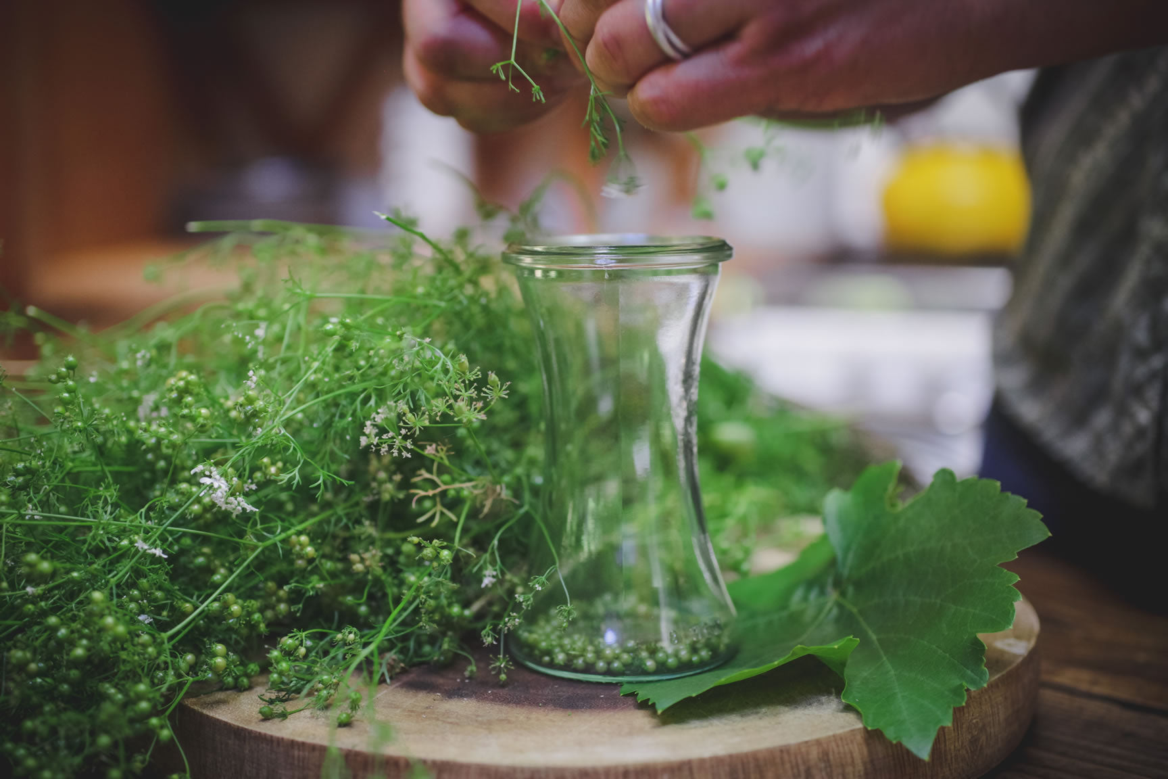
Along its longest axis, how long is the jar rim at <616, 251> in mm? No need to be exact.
68 mm.
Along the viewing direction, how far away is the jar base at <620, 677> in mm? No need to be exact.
385 mm.
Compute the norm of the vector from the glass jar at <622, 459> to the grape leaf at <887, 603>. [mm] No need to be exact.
94 mm.
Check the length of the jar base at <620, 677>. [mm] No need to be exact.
66 mm.
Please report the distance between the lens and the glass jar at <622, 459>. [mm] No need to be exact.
400 mm.
